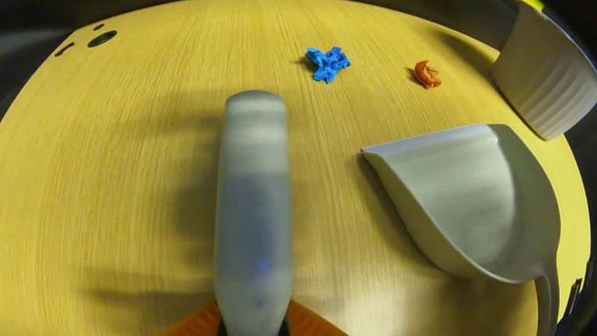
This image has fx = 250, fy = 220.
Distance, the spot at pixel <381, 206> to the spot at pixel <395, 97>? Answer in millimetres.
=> 140 millimetres
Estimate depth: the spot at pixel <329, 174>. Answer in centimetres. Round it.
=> 18 centimetres
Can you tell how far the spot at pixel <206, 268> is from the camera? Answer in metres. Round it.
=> 0.13 metres
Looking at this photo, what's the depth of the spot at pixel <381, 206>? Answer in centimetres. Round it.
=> 18 centimetres
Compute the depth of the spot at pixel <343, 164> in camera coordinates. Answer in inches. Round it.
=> 7 inches
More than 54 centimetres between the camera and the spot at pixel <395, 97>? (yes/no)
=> no
